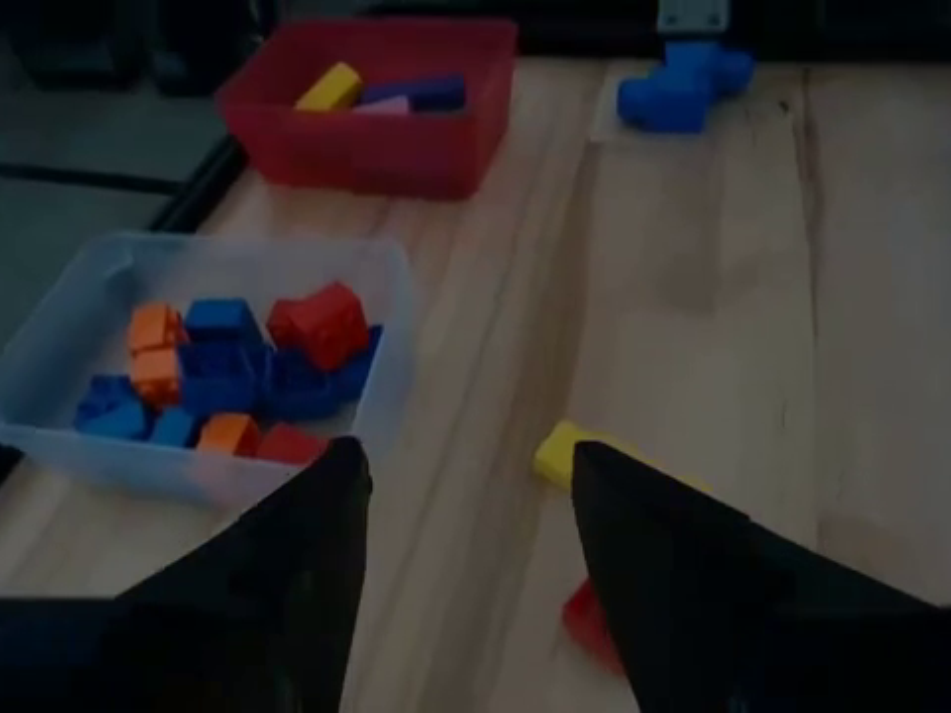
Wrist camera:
If the gripper traveled in a straight line from the camera to each object, which trip would be shorter, the yellow block at (333,92) or the red block at (329,325)?
the red block
Ranking the objects by how close they appear to the image's bottom edge, closest first, does the yellow block at (333,92) rank above the blue block at (220,317)?
no
